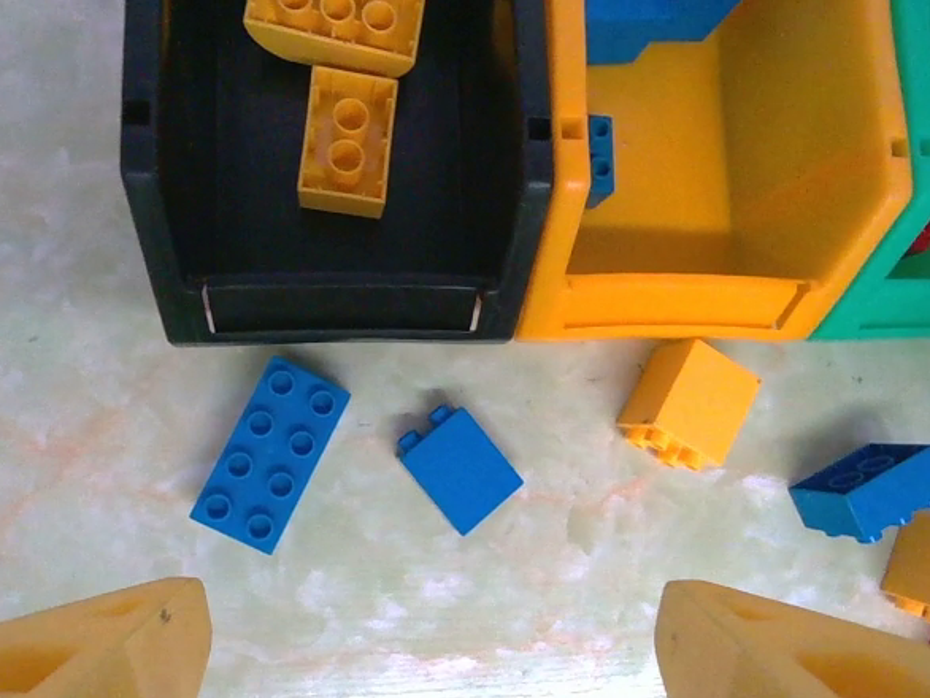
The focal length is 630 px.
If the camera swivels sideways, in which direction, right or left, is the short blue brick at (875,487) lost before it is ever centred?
Left
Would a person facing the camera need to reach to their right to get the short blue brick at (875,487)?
No
